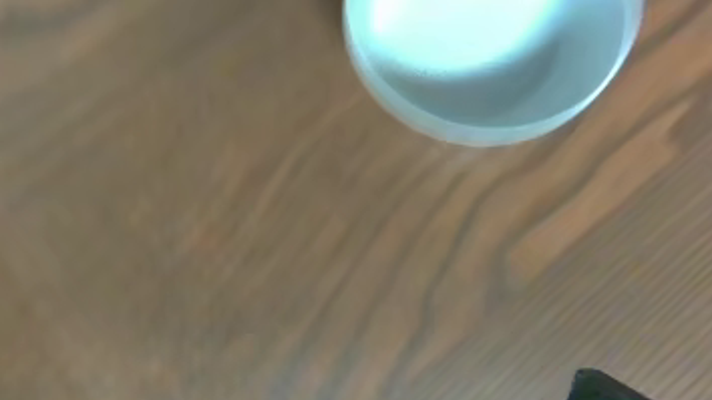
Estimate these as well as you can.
(1) For this image, determine the depth of the point at 393,268. In cm, please. Return JSON.
Solution: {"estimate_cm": 32}
(2) What's the distance between the point at 19,236 and the point at 538,214, in cm? Return JSON.
Solution: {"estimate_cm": 26}
(3) The point at 194,25 is how far from the camera, in cm? Return JSON.
Solution: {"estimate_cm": 33}
(4) The point at 393,268 from the point at 198,394, distance, in cm? Return JSON.
Solution: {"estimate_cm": 12}
(5) what is distance of the point at 7,79 to the camera
In cm, please. Return JSON.
Solution: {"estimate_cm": 33}
